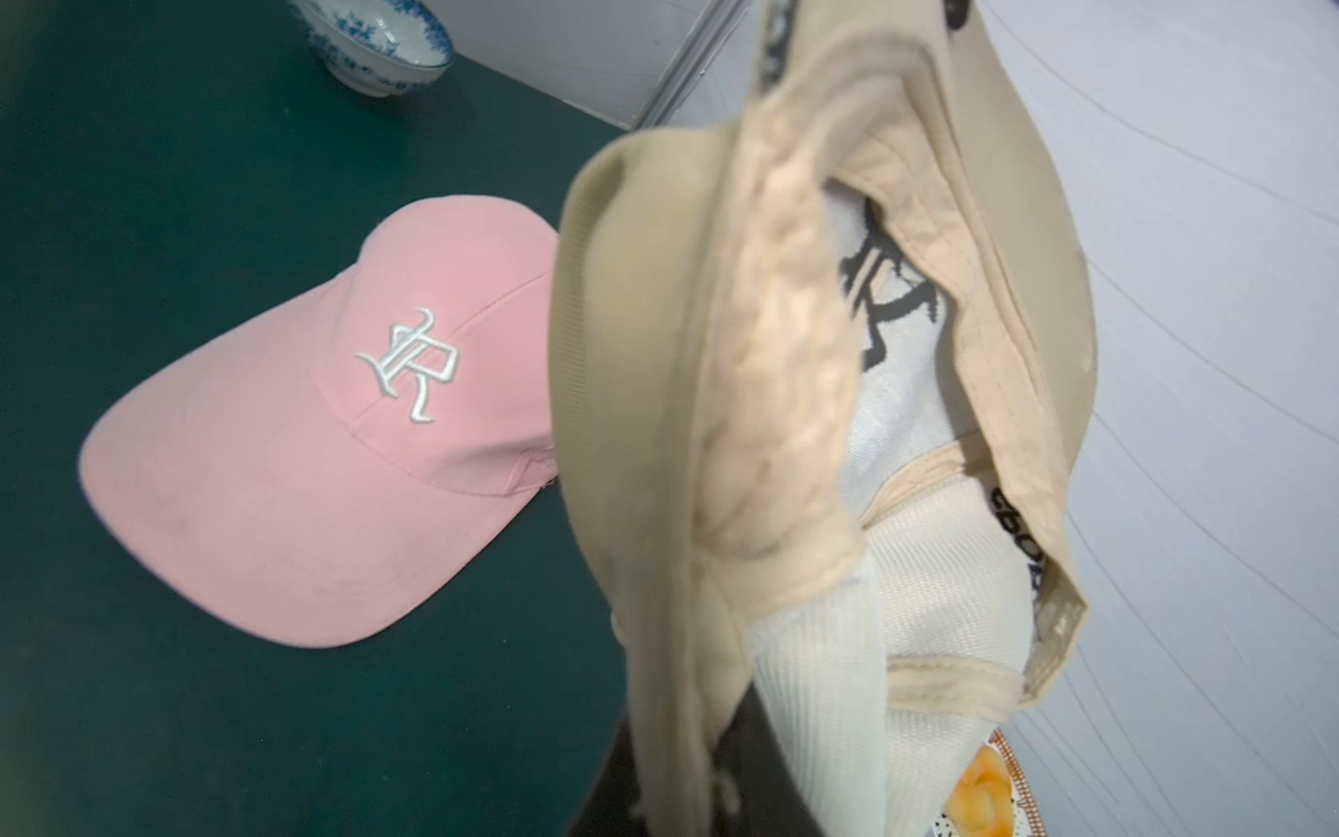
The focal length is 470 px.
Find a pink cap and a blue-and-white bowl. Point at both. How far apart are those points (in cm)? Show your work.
Pink cap: pixel (318, 463), depth ≈ 23.5 cm
Blue-and-white bowl: pixel (383, 44), depth ≈ 41.2 cm
Gap in the image plane ≈ 33.4 cm
Depth gap = 41.2 − 23.5 = 17.7 cm
Distance = √(gap in the image plane² + depth gap²) = √(33.4² + 17.7²) = 37.8 cm
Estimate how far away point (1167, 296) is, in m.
0.42
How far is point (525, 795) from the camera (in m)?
0.25
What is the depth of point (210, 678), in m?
0.19
